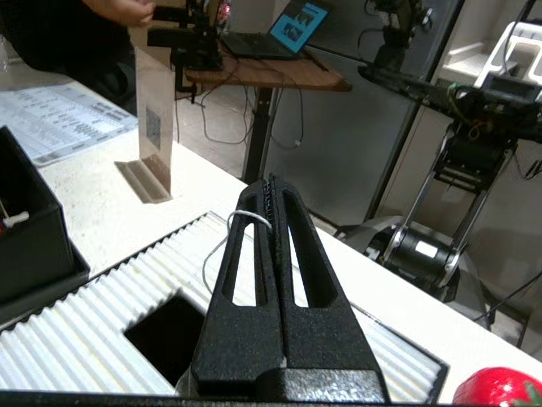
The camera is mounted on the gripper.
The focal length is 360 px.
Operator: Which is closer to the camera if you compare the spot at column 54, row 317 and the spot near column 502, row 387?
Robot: The spot at column 54, row 317.
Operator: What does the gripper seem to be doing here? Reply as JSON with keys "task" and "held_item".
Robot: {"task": "holding a thin item above a ridged white surface", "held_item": "thin pale cord or wire loop"}
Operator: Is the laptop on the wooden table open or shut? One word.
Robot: Open
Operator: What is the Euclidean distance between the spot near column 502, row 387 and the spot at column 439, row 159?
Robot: 84.1cm.
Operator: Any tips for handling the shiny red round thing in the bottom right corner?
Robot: Grip gently from the sides; it may roll.
